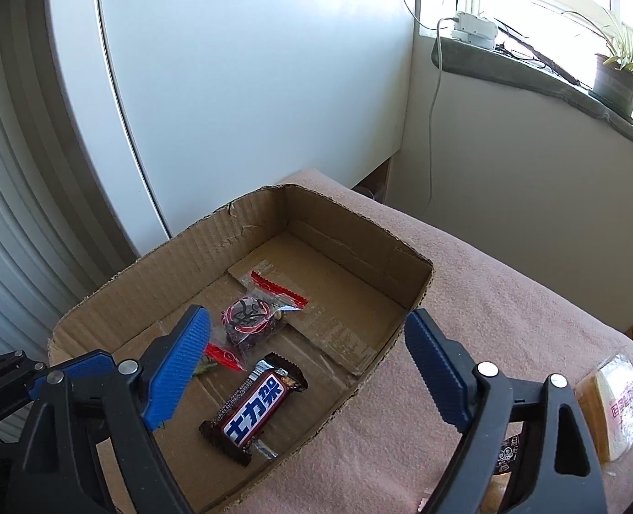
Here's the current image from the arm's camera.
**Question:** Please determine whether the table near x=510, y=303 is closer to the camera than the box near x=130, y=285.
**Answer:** no

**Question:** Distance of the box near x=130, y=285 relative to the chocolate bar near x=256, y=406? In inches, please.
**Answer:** 5.2

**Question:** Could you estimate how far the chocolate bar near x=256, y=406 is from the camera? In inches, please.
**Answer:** 6.3

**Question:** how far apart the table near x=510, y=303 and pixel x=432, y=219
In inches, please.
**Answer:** 20.9

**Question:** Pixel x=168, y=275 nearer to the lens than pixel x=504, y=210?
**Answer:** yes

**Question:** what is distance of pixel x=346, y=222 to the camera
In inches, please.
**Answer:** 9.2

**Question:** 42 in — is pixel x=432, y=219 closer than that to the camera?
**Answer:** yes

